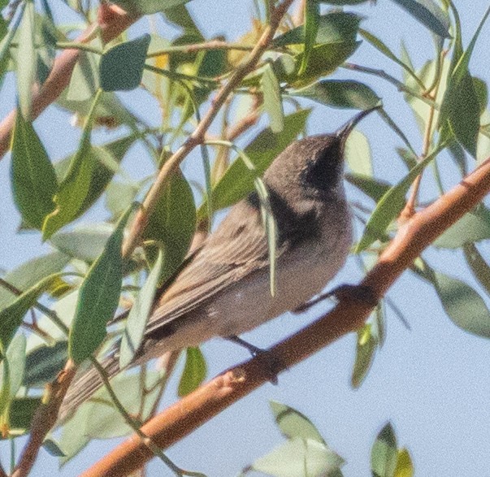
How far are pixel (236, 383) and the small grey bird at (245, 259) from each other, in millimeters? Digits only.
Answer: 122
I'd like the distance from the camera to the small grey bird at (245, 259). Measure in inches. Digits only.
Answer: 17.0
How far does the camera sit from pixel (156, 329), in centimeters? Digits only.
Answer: 41.0
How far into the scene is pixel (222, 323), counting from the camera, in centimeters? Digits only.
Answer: 42.5
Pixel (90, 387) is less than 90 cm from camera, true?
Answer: Yep
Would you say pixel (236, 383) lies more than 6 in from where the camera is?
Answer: Yep
